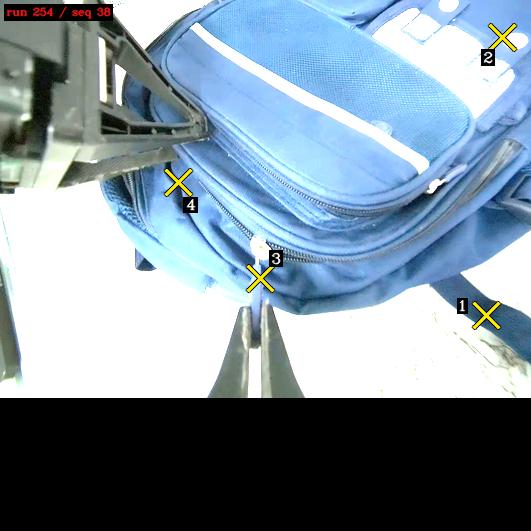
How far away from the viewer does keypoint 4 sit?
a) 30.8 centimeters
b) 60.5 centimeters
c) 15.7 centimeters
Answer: c
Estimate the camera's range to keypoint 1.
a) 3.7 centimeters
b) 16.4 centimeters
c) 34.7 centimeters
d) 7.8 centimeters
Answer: b
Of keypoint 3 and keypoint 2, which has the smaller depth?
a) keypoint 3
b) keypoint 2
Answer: a
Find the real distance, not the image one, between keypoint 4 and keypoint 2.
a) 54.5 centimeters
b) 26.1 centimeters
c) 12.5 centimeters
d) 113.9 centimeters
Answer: b
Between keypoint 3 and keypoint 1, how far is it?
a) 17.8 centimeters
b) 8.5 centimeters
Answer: a
